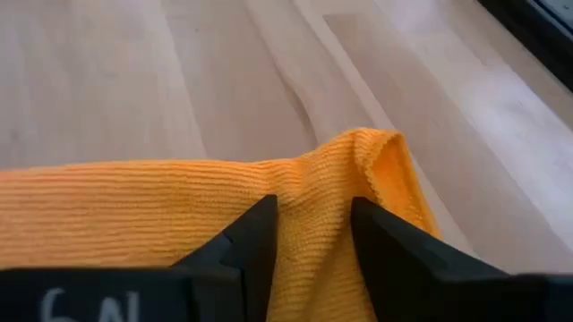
In this picture, how far from the camera is the spot at pixel (353, 46)? Measure in millimeters. No need to be exact. Reply in plain English. -> 176 millimetres or so.
In this picture, how far from the camera is the spot at pixel (128, 167)? Measure in millimeters. No need to be exact. Reply in plain English. -> 103 millimetres or so.
In this picture, how far from the camera is the spot at pixel (279, 164)? Measure in millimeters. No need to be exact. Reply in plain English. -> 116 millimetres or so.
In this picture, how far from the camera is the spot at pixel (539, 231)? Measure in millimeters. No need to be exact. Reply in plain English. -> 136 millimetres or so.
In this picture, how far from the camera is the spot at pixel (354, 88)? Measure in millimeters. No need to be exact. Reply in plain English. -> 159 millimetres or so.
